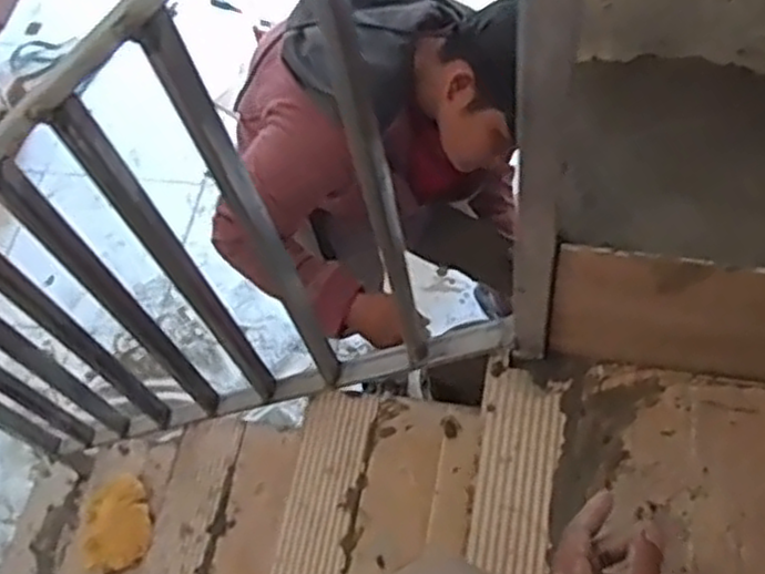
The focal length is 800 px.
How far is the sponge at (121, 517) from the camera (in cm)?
146.9
